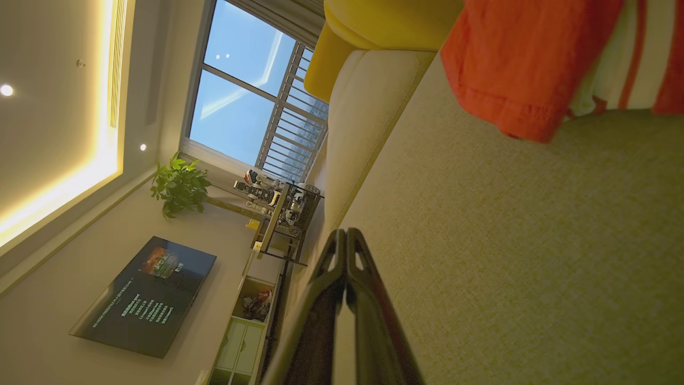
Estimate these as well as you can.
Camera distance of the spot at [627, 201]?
0.4 ft

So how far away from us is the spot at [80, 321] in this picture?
6.9 ft

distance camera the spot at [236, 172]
13.7 ft

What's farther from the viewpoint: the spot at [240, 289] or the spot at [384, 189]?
the spot at [240, 289]

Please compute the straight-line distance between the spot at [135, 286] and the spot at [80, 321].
1.6 ft

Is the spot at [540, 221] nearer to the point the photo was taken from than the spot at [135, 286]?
yes

